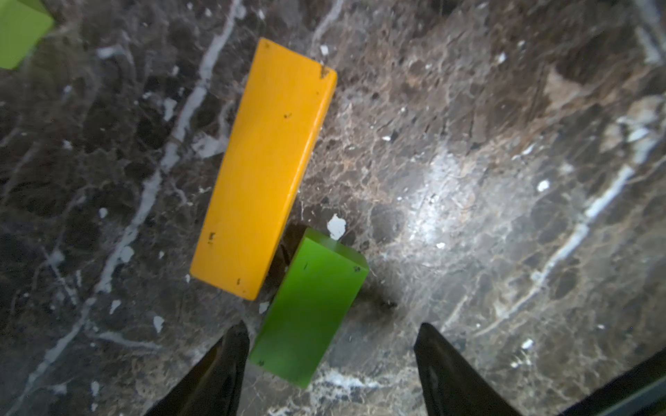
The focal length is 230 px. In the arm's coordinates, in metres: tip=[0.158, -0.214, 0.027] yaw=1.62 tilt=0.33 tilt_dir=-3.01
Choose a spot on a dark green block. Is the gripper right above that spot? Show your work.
Dark green block: pixel (327, 272)
Spot straight below the gripper: (327, 329)
Gap right in the image ≈ -0.001 m
Gap up in the image ≈ 0.024 m
Image right, in the arm's axes = (cos(yaw), sin(yaw)) = (cos(1.62), sin(1.62)) = (-0.049, 0.999)
Image up, in the arm's axes = (-sin(yaw), cos(yaw)) = (-0.999, -0.049)
Move = gap right * image right + gap up * image up = -0.001 * (-0.049, 0.999) + 0.024 * (-0.999, -0.049) = (-0.024, -0.002) m
New position = tip + move = (0.158, -0.214) + (-0.024, -0.002) = (0.134, -0.216) m
Distance to move = sqrt((-0.024)^2 + (-0.002)^2) = 0.024 m
Lined up (within 0.02 m)? 0.024 >= 0.02, so no
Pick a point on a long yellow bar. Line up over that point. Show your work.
Long yellow bar: pixel (285, 100)
Spot straight below the gripper: (327, 329)
Gap right in the image ≈ -0.015 m
Gap up in the image ≈ 0.086 m
Image right, in the arm's axes = (cos(yaw), sin(yaw)) = (cos(1.62), sin(1.62)) = (-0.049, 0.999)
Image up, in the arm's axes = (-sin(yaw), cos(yaw)) = (-0.999, -0.049)
Move = gap right * image right + gap up * image up = -0.015 * (-0.049, 0.999) + 0.086 * (-0.999, -0.049) = (-0.085, -0.019) m
New position = tip + move = (0.158, -0.214) + (-0.085, -0.019) = (0.073, -0.233) m
Distance to move = sqrt((-0.085)^2 + (-0.019)^2) = 0.087 m
Lined up before the move (within 0.02 m)? 0.087 >= 0.02, so no
